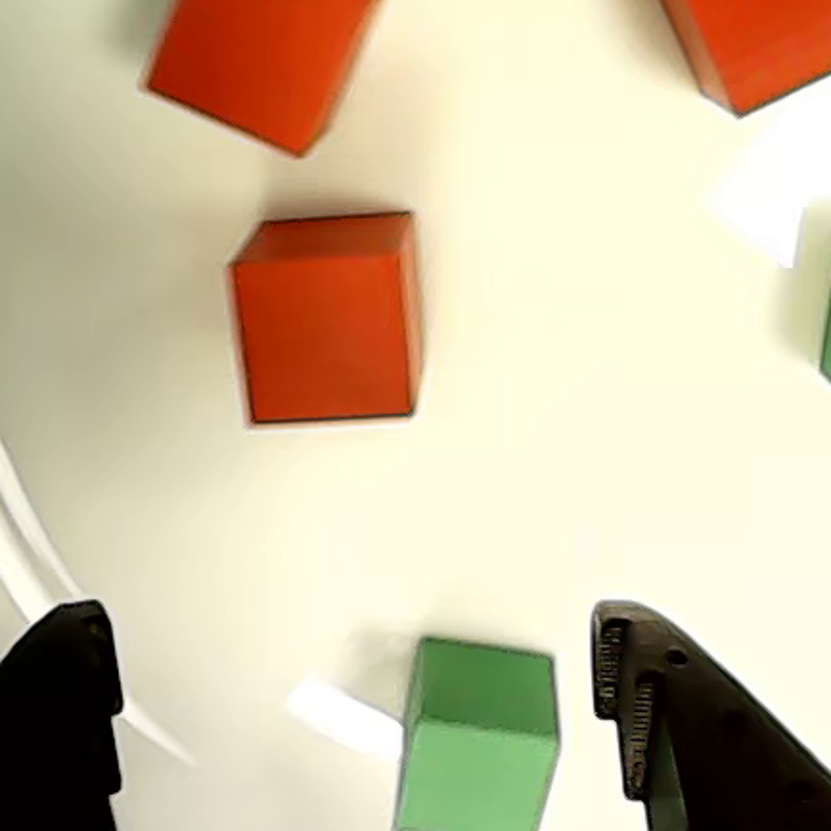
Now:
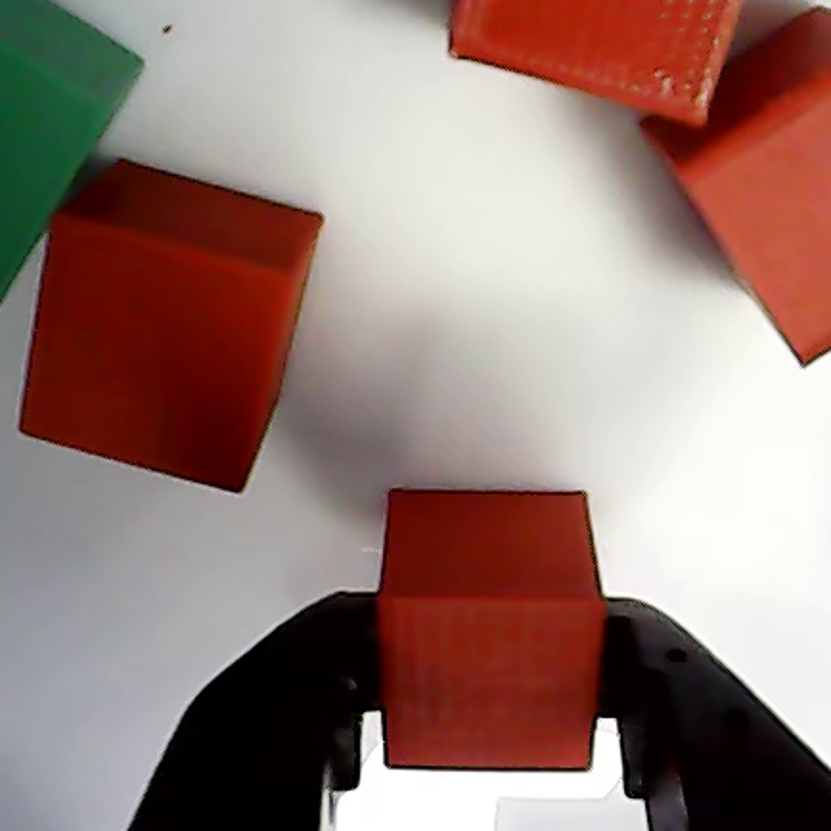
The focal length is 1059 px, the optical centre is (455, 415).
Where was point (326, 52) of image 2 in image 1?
out of view
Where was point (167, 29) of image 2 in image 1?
out of view
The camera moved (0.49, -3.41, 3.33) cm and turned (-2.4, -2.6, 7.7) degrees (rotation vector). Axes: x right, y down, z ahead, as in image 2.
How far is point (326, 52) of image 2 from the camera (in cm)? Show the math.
In image 1: out of view, so can't triangulate
Depth by eye ≈ 9.0 cm
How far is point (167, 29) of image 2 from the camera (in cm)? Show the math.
In image 1: out of view, so can't triangulate
Depth by eye ≈ 8.8 cm
